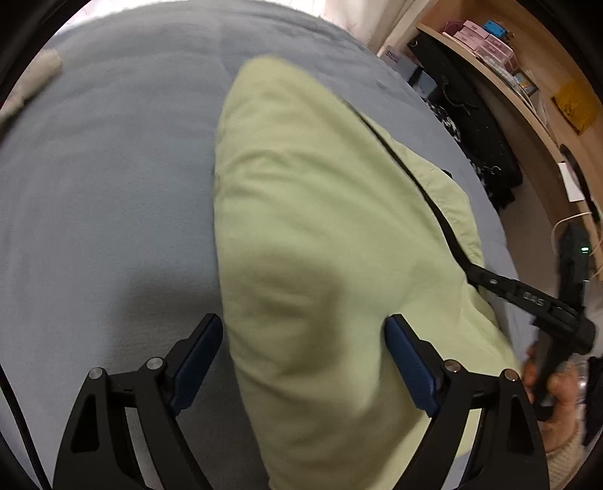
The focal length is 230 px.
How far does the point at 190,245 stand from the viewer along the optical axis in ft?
0.384

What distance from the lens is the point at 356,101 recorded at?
0.827 feet

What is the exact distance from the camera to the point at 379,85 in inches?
13.11

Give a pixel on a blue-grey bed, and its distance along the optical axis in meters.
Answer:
[105,196], 0.104 meters

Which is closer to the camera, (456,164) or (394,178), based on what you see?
(394,178)

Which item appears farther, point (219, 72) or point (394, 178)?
point (219, 72)

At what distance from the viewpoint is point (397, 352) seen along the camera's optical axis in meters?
0.094

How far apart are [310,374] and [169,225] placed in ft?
0.347

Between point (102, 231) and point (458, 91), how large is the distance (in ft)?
3.277

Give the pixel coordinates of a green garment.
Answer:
(320,264)

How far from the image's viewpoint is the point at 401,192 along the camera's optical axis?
0.486ft

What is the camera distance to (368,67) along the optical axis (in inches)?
14.46

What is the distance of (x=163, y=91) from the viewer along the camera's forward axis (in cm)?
14.3

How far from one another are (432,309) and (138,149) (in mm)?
232

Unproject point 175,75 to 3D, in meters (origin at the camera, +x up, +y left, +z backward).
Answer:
(0.181, 0.125, -0.154)

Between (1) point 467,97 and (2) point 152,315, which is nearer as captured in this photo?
(2) point 152,315

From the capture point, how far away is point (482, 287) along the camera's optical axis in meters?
0.189

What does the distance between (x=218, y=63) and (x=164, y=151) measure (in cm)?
15.9

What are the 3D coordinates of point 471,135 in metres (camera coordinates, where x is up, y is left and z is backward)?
(0.432, -0.611, -0.582)
